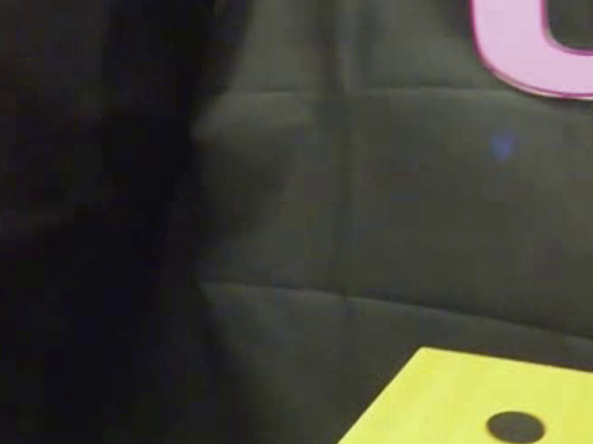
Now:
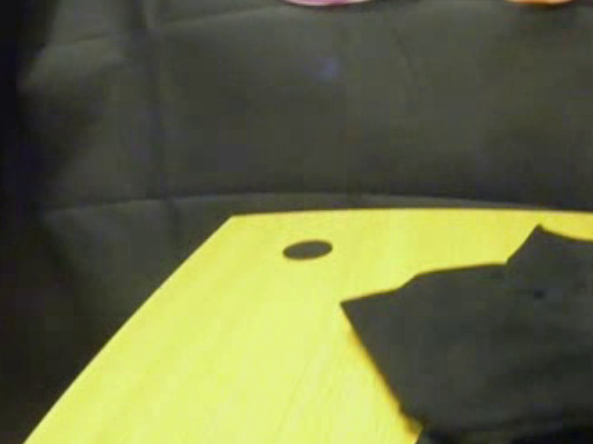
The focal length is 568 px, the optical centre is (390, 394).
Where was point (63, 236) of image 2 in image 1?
[223, 314]
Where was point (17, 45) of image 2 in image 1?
[194, 86]
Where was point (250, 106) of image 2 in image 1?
[457, 208]
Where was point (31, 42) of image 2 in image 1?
[210, 84]
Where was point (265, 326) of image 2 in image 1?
out of view
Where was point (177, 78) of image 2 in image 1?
[375, 158]
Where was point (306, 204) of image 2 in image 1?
[508, 345]
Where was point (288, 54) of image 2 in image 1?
[509, 153]
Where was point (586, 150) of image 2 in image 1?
out of view
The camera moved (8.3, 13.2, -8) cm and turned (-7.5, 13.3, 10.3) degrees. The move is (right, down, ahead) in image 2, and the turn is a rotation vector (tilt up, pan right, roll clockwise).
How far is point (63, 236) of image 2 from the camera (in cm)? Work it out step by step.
In image 1: (223, 314)
Lens distortion: too large to triangulate
Depth ≈ 88.8 cm
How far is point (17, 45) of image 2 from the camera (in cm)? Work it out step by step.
In image 1: (194, 86)
Lens distortion: too large to triangulate
Depth ≈ 63.1 cm
